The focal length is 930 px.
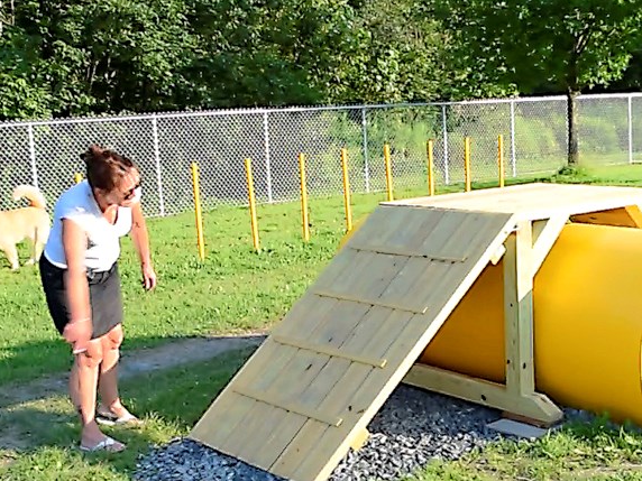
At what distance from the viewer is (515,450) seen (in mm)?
4966

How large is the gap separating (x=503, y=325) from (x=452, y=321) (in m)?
0.44

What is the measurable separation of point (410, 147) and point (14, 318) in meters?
12.1

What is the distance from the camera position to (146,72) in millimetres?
21425

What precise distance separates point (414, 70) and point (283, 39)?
4.27 m

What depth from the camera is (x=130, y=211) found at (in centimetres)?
575

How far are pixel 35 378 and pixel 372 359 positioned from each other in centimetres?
338

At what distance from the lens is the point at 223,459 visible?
5156 mm

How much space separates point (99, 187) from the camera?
5212mm

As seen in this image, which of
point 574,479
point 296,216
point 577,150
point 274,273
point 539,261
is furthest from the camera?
point 577,150

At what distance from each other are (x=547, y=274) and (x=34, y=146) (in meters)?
11.8

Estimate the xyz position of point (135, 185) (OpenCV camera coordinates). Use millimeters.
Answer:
(-988, -296, 5264)

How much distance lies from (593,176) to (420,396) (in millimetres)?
13941

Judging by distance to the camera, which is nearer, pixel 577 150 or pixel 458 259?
pixel 458 259

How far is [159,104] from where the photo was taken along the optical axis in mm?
22521

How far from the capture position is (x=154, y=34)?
69.5ft

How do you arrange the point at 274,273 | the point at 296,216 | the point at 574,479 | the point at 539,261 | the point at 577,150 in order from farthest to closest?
the point at 577,150
the point at 296,216
the point at 274,273
the point at 539,261
the point at 574,479

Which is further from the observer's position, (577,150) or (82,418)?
(577,150)

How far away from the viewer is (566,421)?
5.25 metres

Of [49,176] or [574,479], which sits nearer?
[574,479]

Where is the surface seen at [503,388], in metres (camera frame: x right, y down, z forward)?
(1.10, 0.89, 5.50)

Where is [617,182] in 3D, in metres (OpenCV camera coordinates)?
(6.09, -1.21, 18.52)

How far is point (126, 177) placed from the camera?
521 centimetres
